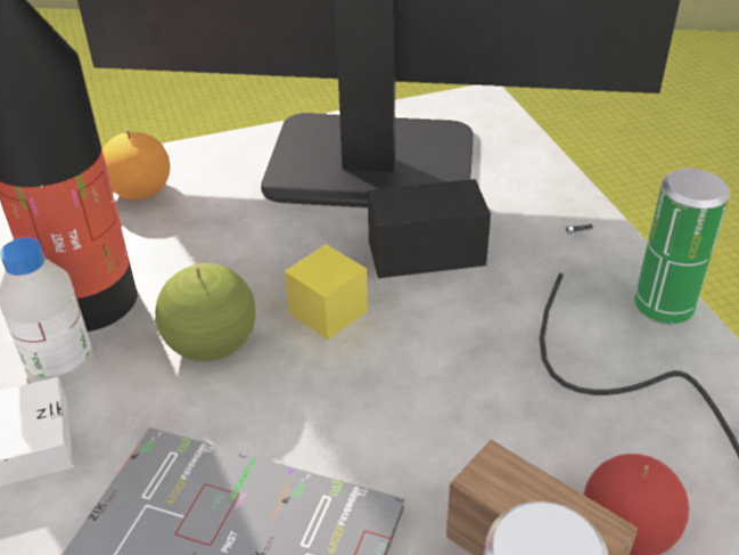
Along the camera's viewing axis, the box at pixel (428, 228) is 80.3 cm out.
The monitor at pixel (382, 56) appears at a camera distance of 86.2 cm.
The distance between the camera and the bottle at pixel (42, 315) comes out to 68.5 cm.
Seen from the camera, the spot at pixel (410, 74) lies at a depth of 90.0 cm.
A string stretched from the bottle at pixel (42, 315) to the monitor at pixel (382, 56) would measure 39.8 cm.
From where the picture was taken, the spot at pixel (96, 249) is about 74.1 cm away.
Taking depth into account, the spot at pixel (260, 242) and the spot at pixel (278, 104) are 208.0 cm apart.
